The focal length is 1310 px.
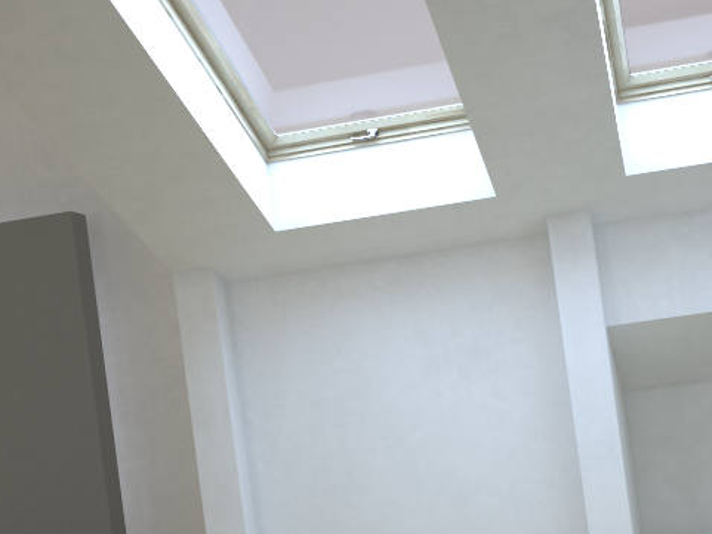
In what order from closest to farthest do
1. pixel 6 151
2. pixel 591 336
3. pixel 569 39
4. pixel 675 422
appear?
pixel 569 39 → pixel 591 336 → pixel 675 422 → pixel 6 151

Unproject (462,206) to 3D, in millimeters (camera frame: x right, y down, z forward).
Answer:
(490, -276, 6036)

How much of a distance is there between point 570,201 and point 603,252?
0.35 metres

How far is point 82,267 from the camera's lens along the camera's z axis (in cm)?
749

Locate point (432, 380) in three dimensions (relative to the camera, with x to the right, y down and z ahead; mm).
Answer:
(375, 555, 6367)

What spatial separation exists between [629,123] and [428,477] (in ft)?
6.35

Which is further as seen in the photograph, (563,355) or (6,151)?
(6,151)

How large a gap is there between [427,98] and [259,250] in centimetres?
111

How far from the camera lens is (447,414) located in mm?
6335

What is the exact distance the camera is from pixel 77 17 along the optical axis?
189 inches

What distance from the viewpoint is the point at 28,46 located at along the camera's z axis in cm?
494

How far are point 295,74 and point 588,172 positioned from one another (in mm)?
1344

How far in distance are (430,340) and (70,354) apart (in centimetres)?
219

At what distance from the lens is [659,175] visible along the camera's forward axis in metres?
5.83

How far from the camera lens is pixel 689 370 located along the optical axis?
264 inches

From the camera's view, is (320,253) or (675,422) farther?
(675,422)

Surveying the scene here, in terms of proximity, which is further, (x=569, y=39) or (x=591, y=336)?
(x=591, y=336)

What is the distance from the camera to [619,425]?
240 inches

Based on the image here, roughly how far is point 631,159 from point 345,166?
1308 millimetres

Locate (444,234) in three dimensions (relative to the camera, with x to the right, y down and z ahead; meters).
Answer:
(0.42, -0.15, 6.27)

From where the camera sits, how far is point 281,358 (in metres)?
6.56

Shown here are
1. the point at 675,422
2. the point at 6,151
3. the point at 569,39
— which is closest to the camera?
the point at 569,39

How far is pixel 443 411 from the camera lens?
6.34m
